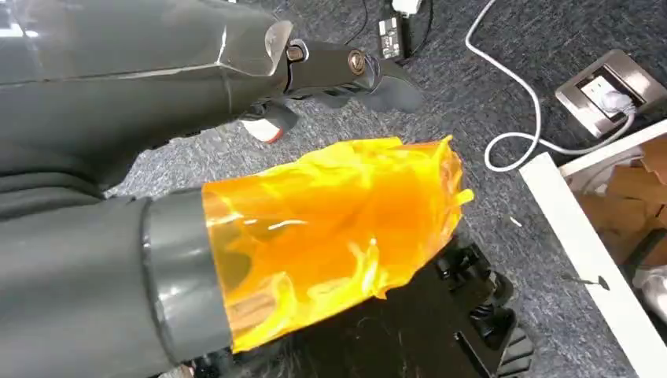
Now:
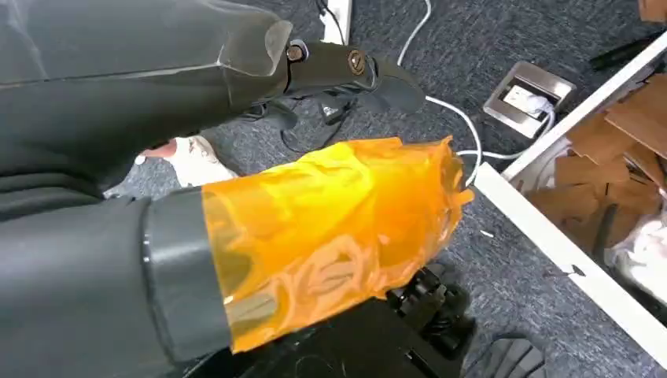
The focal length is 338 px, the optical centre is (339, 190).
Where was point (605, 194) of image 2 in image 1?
[655, 215]
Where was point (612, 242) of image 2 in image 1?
[647, 265]
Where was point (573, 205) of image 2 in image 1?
[617, 218]
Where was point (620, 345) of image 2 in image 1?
[611, 357]
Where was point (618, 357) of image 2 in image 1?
[605, 367]
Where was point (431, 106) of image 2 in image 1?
[499, 76]
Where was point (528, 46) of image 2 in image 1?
[631, 34]
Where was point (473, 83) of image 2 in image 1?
[553, 62]
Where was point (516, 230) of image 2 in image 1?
[547, 226]
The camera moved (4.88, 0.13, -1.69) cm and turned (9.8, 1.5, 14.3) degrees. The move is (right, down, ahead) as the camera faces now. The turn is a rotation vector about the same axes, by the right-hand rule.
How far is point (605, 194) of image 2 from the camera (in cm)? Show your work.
Match in image 1: (655, 215)
Lens distortion: small
With the camera's turn undone = (655, 215) rotated by (-9.8, -1.5, -14.3) degrees = (645, 195)
Disparity in x = 645 - 605 = 40 px
Pixels from centre = 645 - 339 = 306 px
Depth = (focal length * move right - pixels from centre * move ahead) / disparity = (338 * 4.88 - 306 * (-1.69)) / 40 = (1649.44 - (-517.14)) / 40 = 2166.58 / 40 = 54.2 cm
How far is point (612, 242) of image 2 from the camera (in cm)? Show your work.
Match in image 1: (647, 265)
Lens distortion: small
With the camera's turn undone = (647, 265) rotated by (-9.8, -1.5, -14.3) degrees = (657, 245)
Disparity in x = 657 - 612 = 45 px
Pixels from centre = 657 - 339 = 318 px
Depth = (focal length * move right - pixels from centre * move ahead) / disparity = (338 * 4.88 - 318 * (-1.69)) / 45 = (1649.44 - (-537.42)) / 45 = 2186.86 / 45 = 48.6 cm
